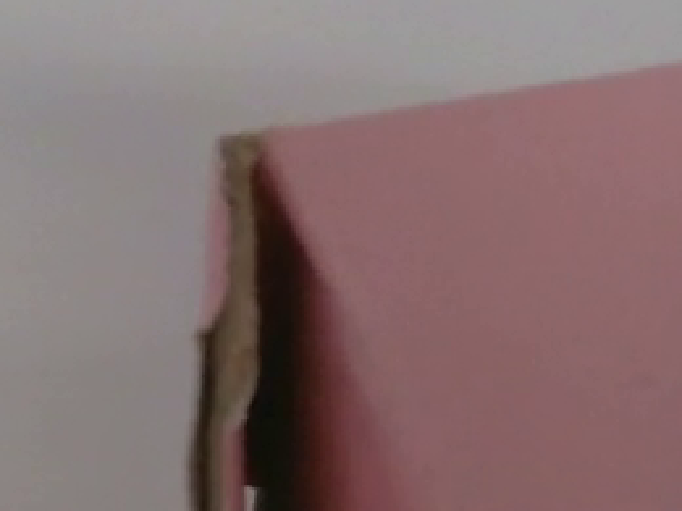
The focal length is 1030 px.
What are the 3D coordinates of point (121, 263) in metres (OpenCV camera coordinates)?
(-0.065, 0.002, 0.304)

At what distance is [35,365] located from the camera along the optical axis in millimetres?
273

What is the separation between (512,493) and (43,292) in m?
0.242

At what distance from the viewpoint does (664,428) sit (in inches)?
2.76

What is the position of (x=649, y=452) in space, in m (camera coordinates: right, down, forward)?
(0.020, 0.013, 0.069)

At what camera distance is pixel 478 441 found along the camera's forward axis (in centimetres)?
6.8

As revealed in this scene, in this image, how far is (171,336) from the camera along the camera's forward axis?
0.967 feet

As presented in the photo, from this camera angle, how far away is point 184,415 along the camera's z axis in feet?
0.921

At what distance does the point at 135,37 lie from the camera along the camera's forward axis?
361mm

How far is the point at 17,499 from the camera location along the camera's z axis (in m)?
0.249

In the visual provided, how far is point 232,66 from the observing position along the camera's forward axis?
36.9cm

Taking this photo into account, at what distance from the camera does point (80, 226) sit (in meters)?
0.306

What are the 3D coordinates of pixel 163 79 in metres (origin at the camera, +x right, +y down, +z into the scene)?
(-0.060, -0.059, 0.354)

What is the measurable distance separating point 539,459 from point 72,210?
259mm
